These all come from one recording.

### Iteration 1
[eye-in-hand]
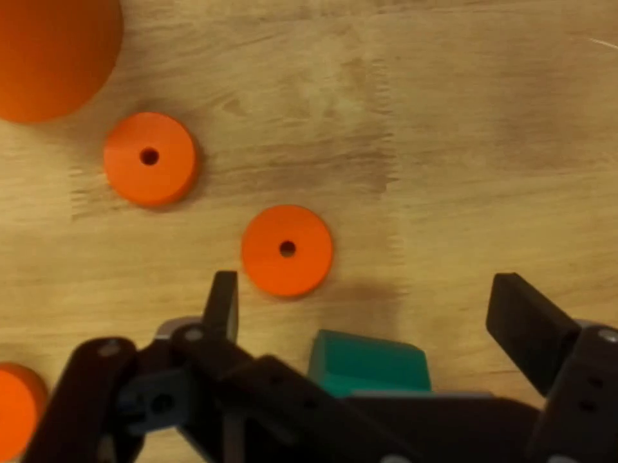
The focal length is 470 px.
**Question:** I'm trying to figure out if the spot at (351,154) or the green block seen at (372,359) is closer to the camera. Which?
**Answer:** green block seen at (372,359)

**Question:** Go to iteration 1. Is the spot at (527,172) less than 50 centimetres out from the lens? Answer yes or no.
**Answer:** yes

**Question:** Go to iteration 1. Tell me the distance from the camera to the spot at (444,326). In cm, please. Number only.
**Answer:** 20.5


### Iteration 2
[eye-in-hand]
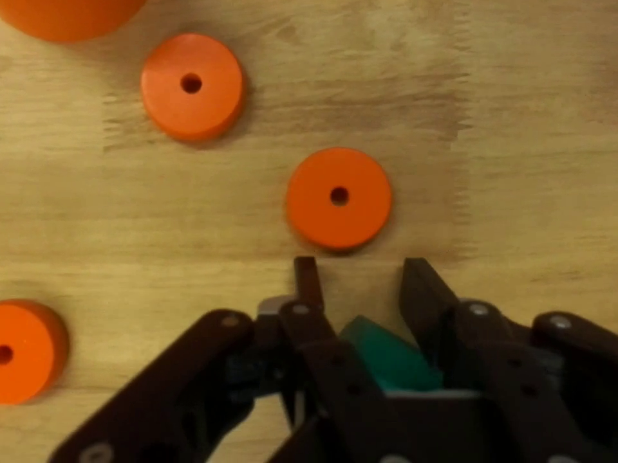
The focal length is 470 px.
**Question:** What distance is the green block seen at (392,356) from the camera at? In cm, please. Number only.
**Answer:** 15.1

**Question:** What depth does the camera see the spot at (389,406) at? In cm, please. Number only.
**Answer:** 8.3

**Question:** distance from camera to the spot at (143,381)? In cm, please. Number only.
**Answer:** 9.4


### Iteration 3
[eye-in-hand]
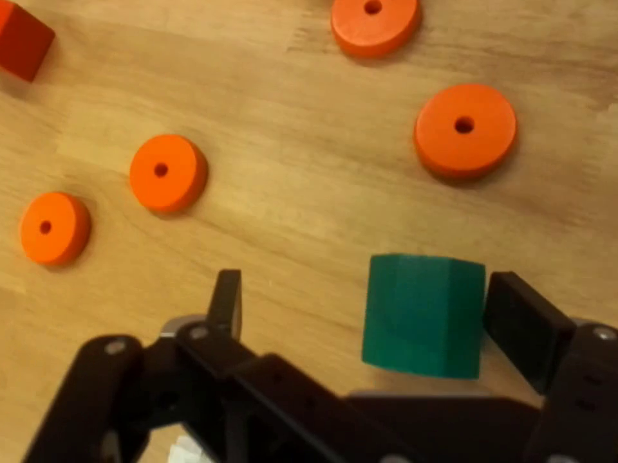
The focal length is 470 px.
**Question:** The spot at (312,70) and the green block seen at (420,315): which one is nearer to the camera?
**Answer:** green block seen at (420,315)

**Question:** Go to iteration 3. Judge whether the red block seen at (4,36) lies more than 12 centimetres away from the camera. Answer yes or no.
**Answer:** yes

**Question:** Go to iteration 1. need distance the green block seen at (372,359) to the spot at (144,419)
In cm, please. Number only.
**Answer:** 9.1

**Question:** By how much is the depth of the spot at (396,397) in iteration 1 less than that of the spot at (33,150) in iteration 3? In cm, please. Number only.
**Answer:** 15.1

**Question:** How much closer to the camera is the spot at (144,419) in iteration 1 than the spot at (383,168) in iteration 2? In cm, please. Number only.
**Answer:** 6.8

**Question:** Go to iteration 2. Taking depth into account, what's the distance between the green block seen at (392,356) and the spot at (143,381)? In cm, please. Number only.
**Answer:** 8.3

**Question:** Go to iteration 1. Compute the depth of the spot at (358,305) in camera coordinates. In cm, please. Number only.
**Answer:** 20.0

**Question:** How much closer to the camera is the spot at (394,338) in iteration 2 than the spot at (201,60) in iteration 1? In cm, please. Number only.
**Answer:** 3.7

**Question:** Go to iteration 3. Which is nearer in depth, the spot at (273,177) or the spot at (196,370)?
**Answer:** spot at (196,370)

